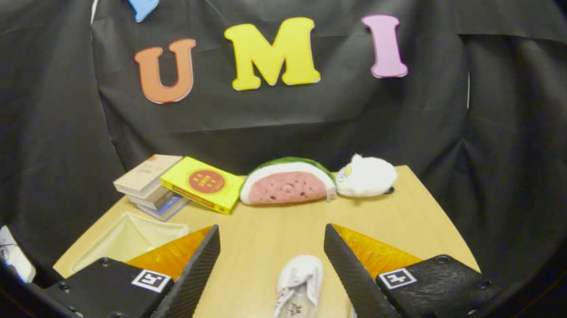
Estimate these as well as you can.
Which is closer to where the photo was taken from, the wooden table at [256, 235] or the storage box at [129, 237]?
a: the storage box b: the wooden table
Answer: a
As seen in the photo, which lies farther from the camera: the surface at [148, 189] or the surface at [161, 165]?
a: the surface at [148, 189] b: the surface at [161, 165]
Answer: b
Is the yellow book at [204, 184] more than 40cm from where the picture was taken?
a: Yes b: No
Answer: a
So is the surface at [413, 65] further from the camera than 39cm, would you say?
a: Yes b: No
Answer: a
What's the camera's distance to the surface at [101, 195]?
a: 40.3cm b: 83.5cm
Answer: b
